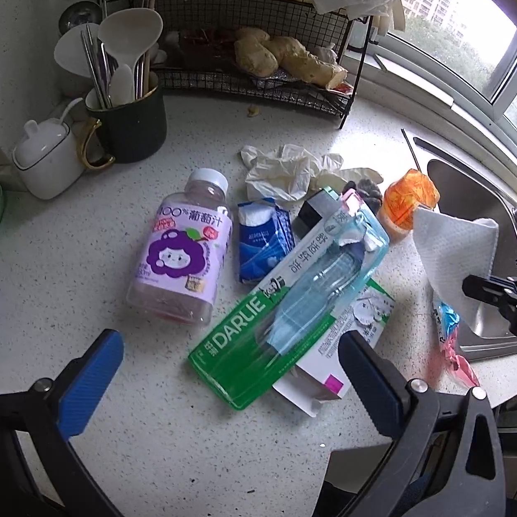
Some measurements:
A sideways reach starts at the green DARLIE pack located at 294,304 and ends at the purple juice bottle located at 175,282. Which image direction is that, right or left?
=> Left.
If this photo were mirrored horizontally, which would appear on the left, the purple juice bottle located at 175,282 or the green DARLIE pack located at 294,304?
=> The green DARLIE pack.
